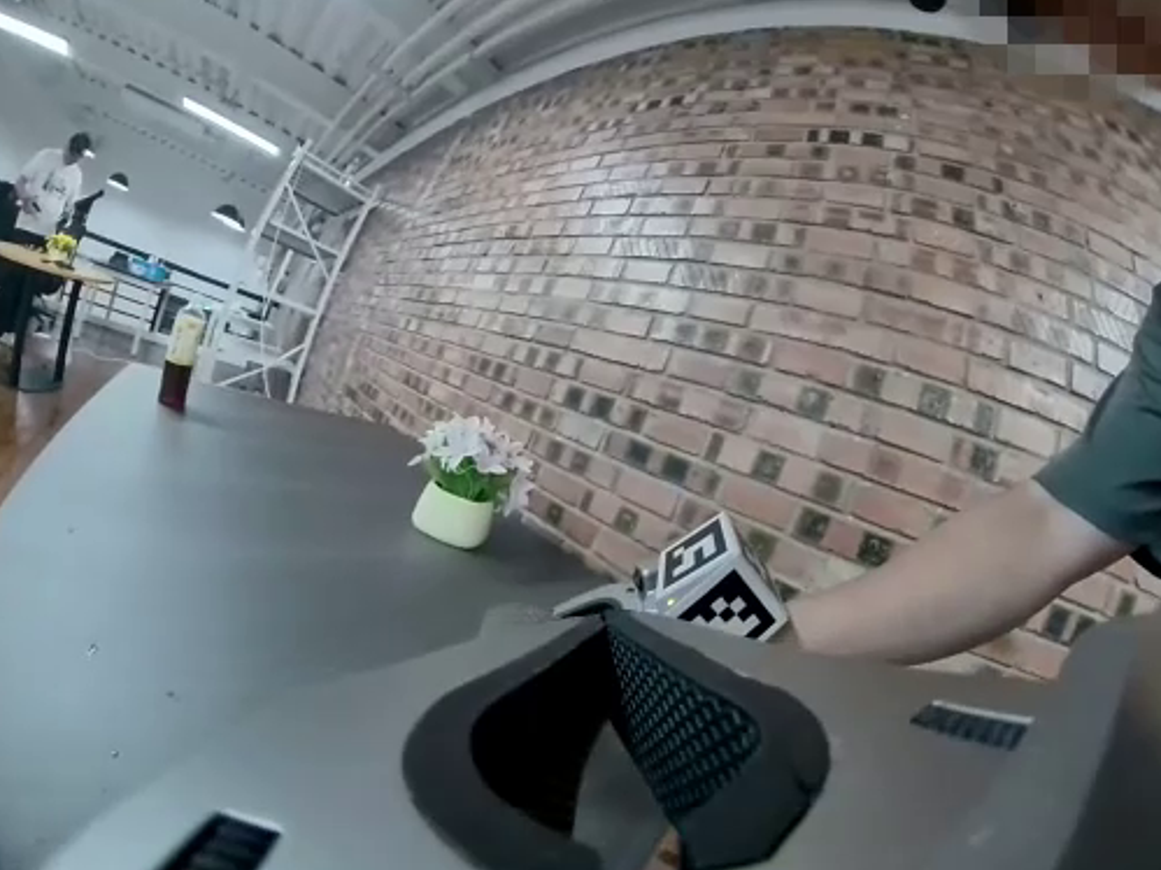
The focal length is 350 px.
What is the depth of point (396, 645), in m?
0.272
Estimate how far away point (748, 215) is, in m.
0.620
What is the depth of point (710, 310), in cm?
62.6
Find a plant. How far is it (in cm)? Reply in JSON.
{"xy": [468, 457], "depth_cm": 49.8}
